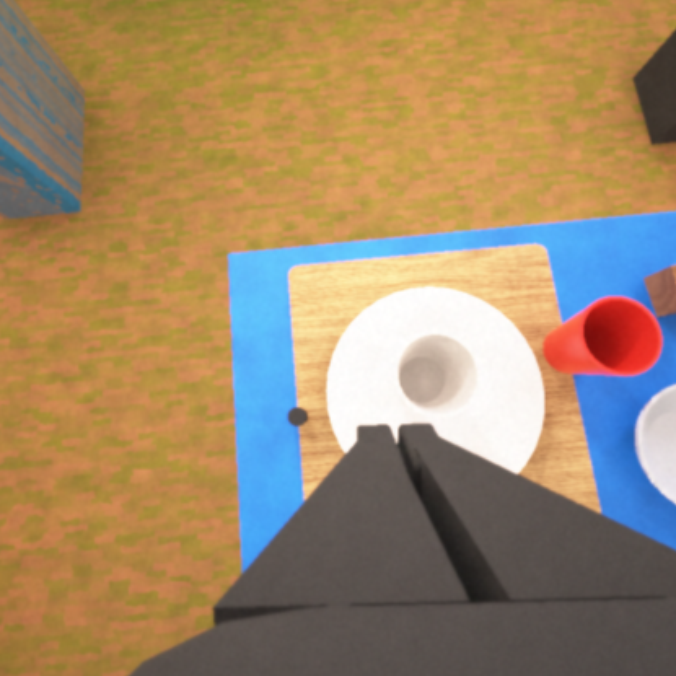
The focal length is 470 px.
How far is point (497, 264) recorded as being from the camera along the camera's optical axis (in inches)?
21.23

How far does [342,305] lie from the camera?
53.2cm

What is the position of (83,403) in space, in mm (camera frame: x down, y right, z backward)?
(184, -739, -1350)

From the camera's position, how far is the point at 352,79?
1.516 meters

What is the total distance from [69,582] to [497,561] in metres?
1.551

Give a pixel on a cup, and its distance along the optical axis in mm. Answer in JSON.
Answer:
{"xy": [608, 338], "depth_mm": 486}

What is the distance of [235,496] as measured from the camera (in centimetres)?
131.2

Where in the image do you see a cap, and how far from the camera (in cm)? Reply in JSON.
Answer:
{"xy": [297, 416], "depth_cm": 48.5}

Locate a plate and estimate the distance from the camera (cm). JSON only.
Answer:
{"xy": [499, 351], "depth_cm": 51.2}

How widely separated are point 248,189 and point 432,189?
23.07 inches

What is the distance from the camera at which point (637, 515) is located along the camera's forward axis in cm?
50.0

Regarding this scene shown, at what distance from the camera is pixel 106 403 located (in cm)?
135.0

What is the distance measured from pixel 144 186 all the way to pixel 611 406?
1.431 metres

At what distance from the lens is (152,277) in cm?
140.8

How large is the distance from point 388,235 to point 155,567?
114.2cm

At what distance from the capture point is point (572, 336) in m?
0.439

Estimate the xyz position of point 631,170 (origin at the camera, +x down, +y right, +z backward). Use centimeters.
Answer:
(-53.5, 92.3, -146.2)
